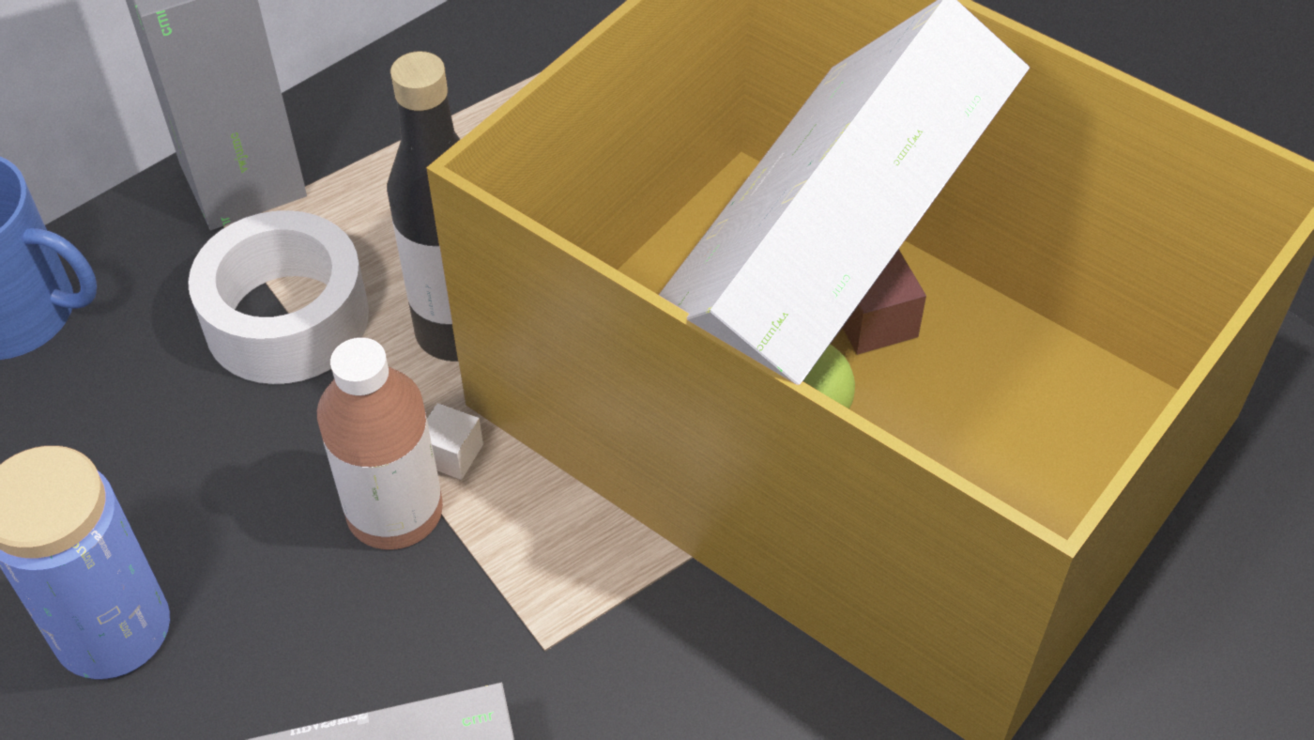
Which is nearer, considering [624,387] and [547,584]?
[624,387]

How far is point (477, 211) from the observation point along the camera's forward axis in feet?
2.950

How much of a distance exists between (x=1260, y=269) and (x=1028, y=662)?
11.61 inches

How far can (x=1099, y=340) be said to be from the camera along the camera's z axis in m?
1.097

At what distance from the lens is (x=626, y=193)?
3.601ft

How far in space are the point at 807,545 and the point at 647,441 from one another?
0.367 ft

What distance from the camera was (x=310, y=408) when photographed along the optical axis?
42.53 inches

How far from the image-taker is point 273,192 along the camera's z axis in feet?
3.849

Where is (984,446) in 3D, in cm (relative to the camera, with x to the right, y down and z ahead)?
(20.8, 4.9, 105.3)

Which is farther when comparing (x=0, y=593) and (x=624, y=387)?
(x=0, y=593)

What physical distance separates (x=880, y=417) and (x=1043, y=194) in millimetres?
174

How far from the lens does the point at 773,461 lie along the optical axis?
869 mm

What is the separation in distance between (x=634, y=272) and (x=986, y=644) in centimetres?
40.3

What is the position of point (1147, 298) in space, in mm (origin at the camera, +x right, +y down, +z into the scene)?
(309, -45, 1043)

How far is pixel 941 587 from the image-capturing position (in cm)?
84.3

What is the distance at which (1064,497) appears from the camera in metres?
1.030

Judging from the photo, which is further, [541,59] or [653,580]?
[541,59]
